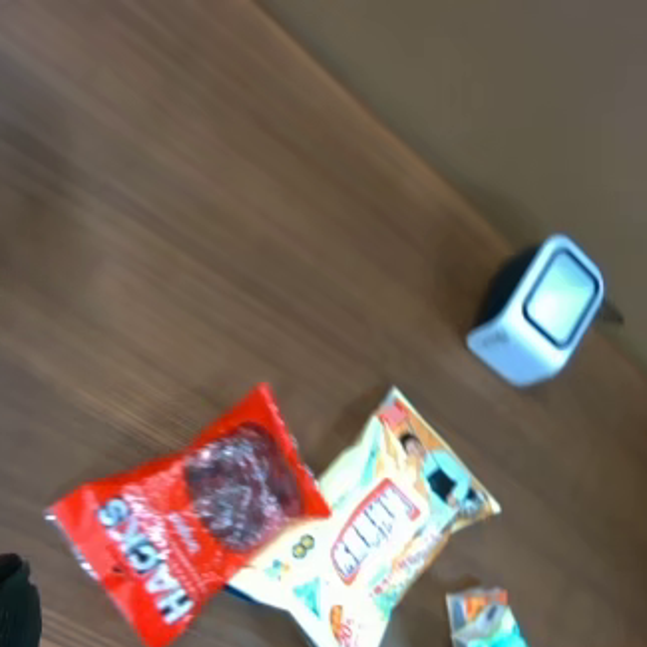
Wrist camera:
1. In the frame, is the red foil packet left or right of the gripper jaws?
left
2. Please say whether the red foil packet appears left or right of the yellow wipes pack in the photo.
left
